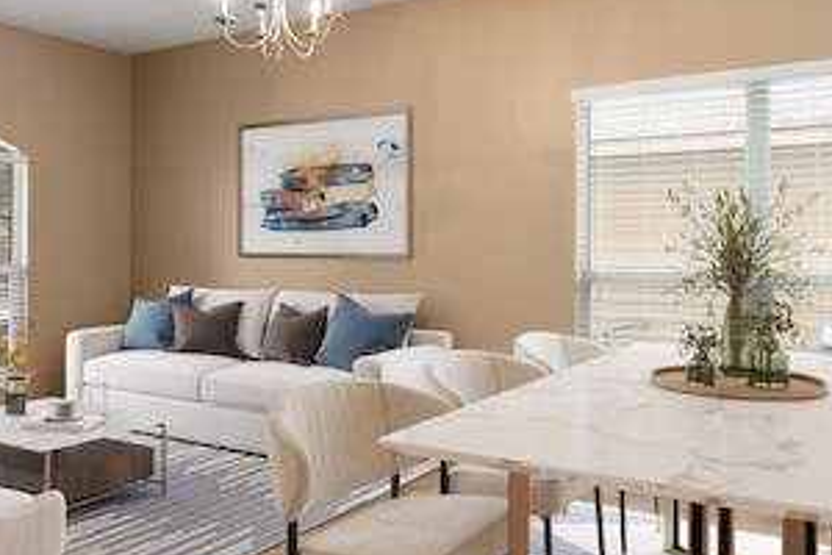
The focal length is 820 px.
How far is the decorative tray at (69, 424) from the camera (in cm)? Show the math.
Endpoints: (24, 424), (104, 422)
True size ~ 36.4 cm
Size in pixels = sqrt((104 - 24)**2 + (424 - 422)**2) = 80 px
Depth = focal length * true size / size in pixels = 820 * 36.4 / 80 = 373.1 cm
